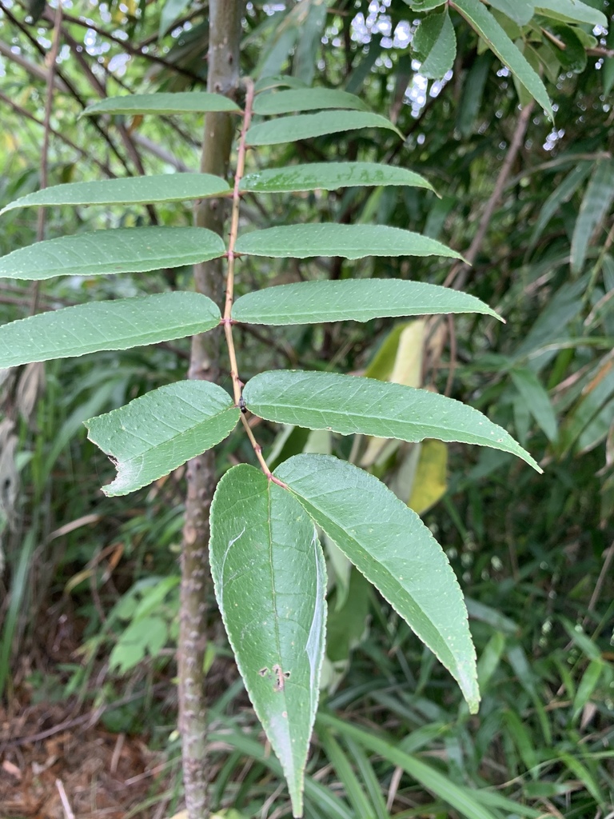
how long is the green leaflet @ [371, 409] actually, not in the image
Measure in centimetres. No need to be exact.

10

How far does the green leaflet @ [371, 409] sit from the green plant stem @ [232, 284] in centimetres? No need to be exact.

10

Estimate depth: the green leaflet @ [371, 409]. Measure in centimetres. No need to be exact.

24

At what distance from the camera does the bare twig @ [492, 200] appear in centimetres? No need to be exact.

52

